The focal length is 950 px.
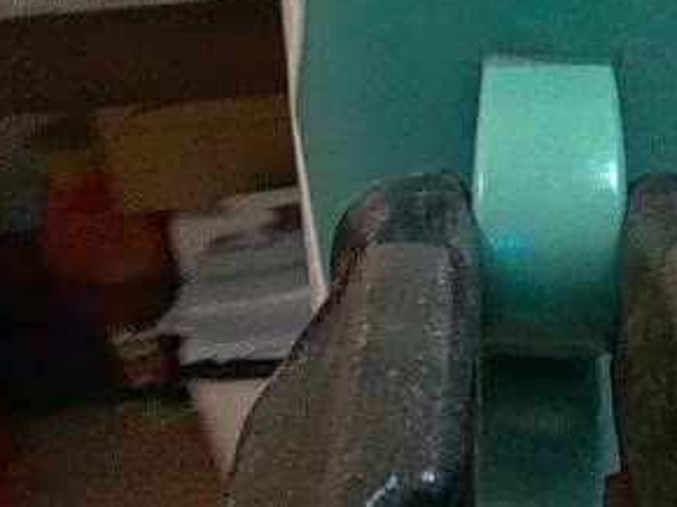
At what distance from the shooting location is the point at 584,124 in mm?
92

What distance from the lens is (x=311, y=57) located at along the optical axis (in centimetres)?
12.6

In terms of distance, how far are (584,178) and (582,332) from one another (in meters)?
0.014

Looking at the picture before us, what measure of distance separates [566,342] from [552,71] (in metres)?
0.029

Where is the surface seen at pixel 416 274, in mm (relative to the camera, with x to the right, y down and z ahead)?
(6, 2, 74)

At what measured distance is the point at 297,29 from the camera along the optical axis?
12.8cm

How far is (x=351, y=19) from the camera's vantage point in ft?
0.372

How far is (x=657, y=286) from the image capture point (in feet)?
0.241

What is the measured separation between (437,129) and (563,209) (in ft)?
0.096

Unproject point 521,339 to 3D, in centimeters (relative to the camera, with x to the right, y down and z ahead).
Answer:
(1.8, 0.8, 9.1)

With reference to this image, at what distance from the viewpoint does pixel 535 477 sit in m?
0.105

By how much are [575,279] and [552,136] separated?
1.5 centimetres

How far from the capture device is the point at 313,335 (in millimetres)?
74

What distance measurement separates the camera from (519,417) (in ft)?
0.336

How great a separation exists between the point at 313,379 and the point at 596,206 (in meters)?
0.034

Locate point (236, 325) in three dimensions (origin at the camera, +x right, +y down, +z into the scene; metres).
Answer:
(-0.110, 0.079, 1.101)

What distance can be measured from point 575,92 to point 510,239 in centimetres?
1.9

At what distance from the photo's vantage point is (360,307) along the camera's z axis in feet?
0.237
